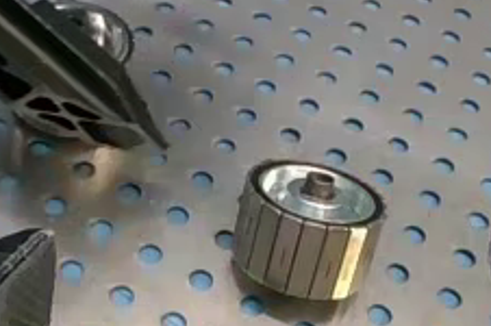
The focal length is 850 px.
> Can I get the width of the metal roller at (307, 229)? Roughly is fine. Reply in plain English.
Around 35 mm across.
